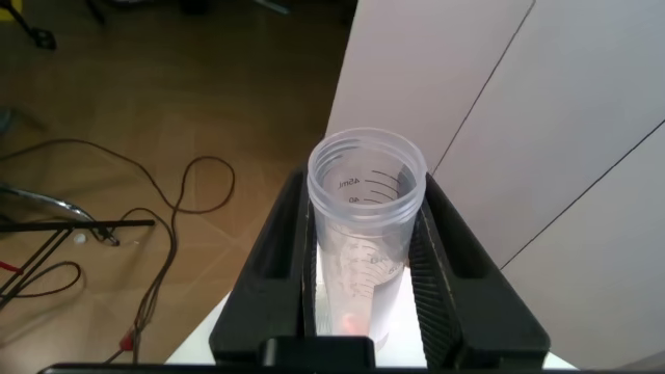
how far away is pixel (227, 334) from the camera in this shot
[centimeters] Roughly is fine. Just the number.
7
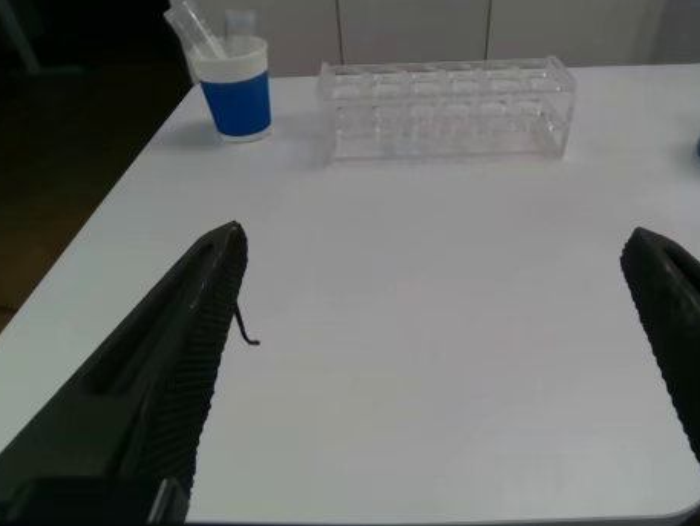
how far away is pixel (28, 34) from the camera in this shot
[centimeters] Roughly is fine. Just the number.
315
